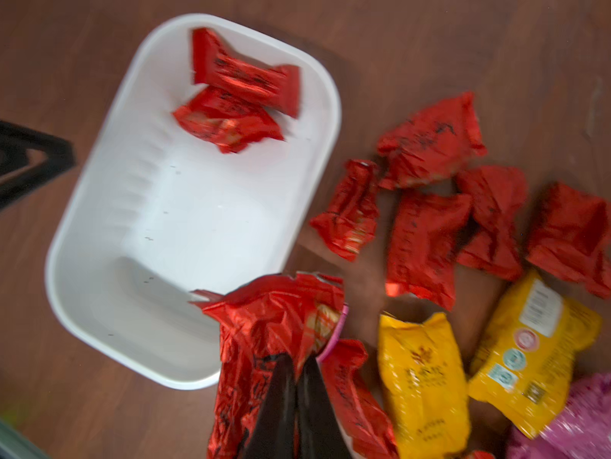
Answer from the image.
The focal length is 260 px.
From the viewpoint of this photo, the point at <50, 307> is 25 cm away.
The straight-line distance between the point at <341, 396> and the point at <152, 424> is 19 cm.
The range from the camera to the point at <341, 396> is 19 cm.
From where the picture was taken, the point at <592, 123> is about 25 cm away.
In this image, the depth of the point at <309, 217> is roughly 25 cm.
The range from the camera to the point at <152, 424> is 24 cm.
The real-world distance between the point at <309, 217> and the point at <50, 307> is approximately 27 cm.
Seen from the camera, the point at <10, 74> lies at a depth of 26 cm.
